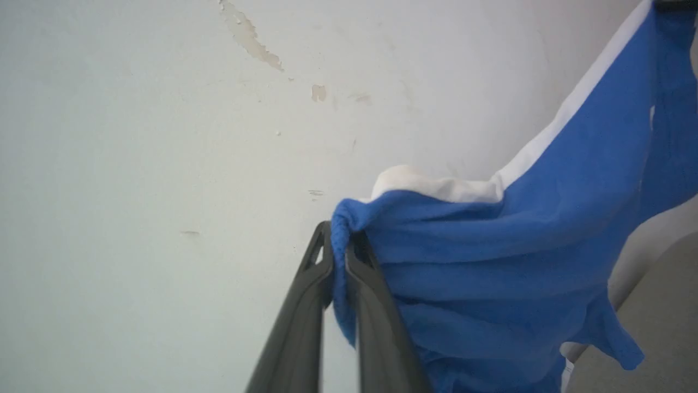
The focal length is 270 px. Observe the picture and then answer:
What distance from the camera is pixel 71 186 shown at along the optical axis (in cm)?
20.4

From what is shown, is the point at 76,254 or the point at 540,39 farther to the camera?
the point at 540,39

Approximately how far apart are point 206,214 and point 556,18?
50.8cm

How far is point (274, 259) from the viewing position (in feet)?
0.91

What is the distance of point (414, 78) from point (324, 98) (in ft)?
0.35

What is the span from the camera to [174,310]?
25.1cm

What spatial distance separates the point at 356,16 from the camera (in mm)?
259

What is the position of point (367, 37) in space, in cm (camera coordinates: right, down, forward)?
(1.8, -17.2, 26.7)

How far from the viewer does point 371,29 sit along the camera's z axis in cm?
26.7

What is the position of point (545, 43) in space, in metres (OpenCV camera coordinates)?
(0.269, -0.226, 0.354)

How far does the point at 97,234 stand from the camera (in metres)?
0.22

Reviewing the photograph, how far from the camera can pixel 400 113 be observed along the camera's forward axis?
297 millimetres

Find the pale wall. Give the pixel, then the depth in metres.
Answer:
(136, 163), 0.218 metres

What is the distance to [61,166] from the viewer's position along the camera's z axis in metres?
0.20

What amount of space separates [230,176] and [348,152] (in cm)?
11.8

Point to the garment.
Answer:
(518, 262)

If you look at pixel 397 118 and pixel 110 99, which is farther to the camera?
pixel 397 118

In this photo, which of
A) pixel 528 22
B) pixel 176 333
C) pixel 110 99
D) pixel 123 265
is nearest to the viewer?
pixel 110 99

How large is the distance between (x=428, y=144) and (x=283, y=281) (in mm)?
227
